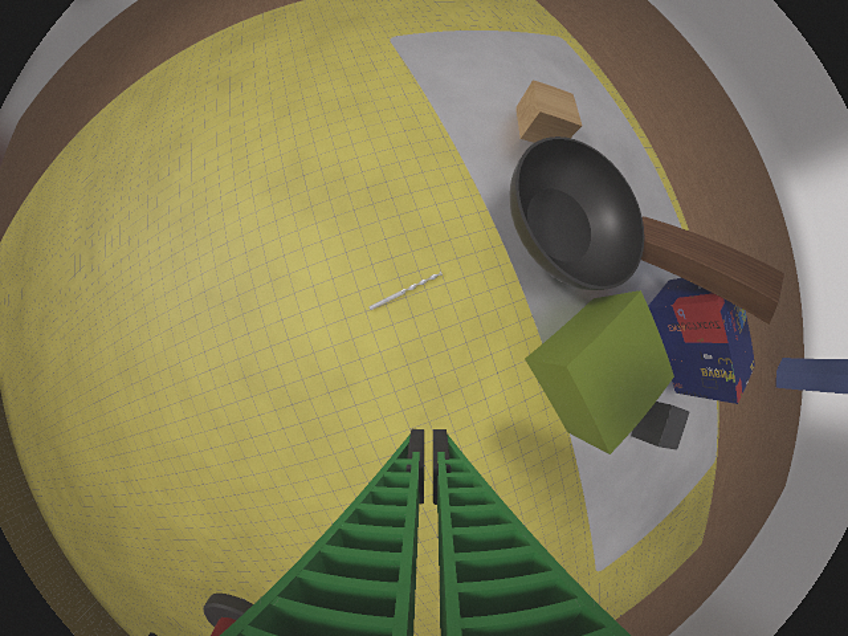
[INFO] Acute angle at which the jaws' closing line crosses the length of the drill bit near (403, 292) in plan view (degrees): 27
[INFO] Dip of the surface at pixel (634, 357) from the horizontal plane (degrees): 0
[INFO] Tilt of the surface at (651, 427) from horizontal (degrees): 90
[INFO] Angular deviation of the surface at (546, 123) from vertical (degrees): 0
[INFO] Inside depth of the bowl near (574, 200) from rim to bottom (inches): 1.5
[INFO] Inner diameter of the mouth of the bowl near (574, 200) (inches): 4.3
